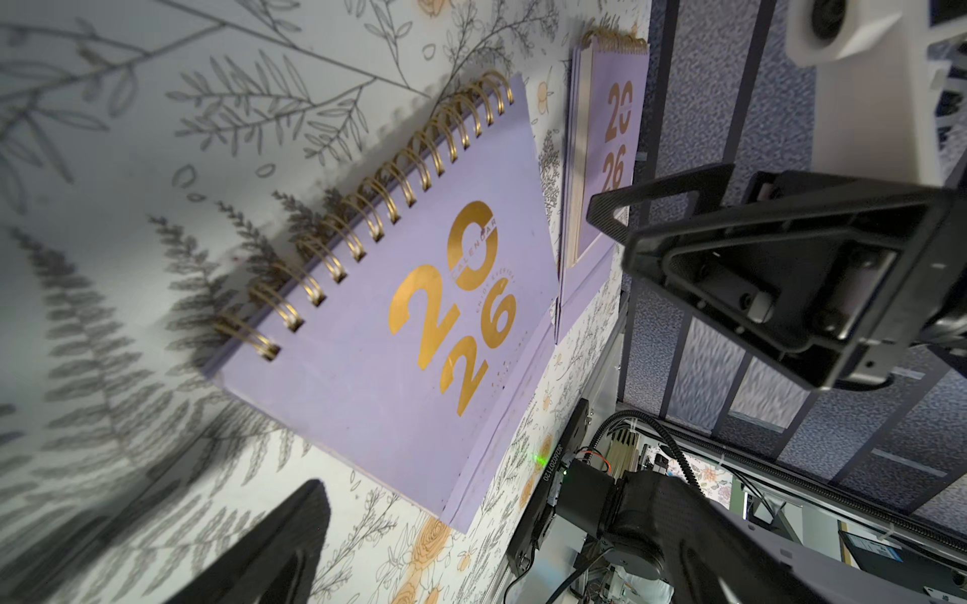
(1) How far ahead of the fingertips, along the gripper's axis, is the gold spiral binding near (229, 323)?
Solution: 14 millimetres.
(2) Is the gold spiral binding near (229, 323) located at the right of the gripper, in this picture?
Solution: No.
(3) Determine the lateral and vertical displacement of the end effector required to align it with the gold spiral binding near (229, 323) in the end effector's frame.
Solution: Left 68 millimetres, up 43 millimetres.
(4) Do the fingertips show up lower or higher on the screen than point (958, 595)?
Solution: Higher.
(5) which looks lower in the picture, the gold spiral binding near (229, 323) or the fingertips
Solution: The fingertips.
